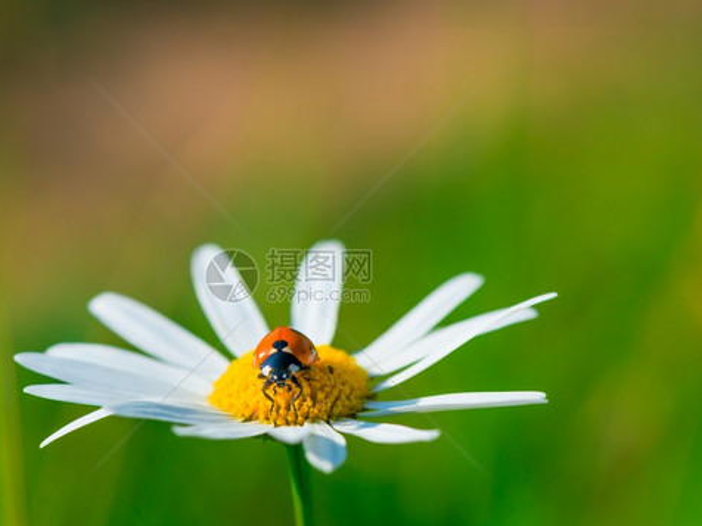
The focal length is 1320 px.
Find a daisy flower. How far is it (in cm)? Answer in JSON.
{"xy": [236, 379], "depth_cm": 12.3}
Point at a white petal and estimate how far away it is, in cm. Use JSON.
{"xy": [453, 402], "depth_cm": 10.2}
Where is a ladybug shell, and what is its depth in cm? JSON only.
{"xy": [291, 346], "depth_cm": 11.5}
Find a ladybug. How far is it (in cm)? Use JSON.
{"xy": [283, 361], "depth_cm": 11.5}
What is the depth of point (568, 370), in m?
0.162
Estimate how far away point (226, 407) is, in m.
0.121
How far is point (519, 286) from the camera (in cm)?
18.1
